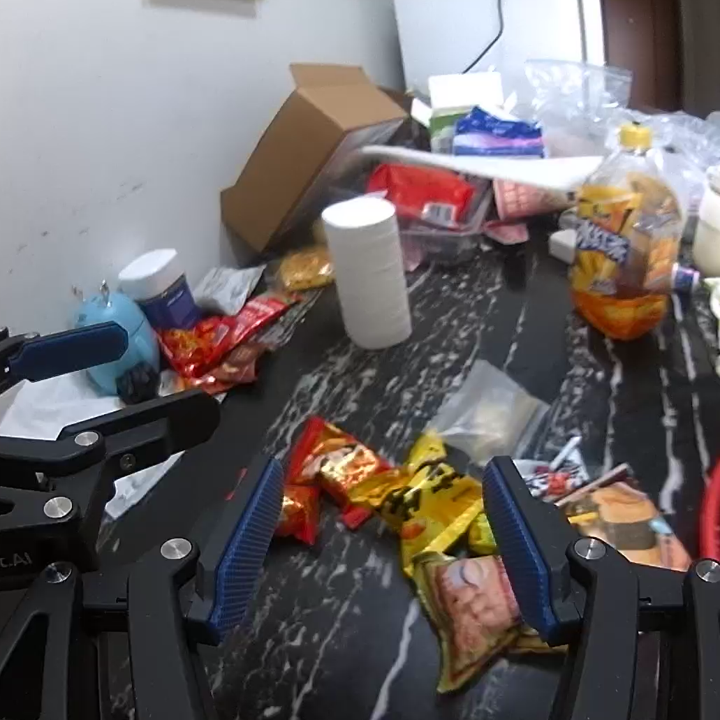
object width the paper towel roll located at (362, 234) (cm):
6.3
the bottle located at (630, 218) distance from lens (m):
0.300
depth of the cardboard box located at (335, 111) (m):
0.458
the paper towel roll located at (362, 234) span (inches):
5.6
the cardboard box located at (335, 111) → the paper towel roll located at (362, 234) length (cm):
22.4
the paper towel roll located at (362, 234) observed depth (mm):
347
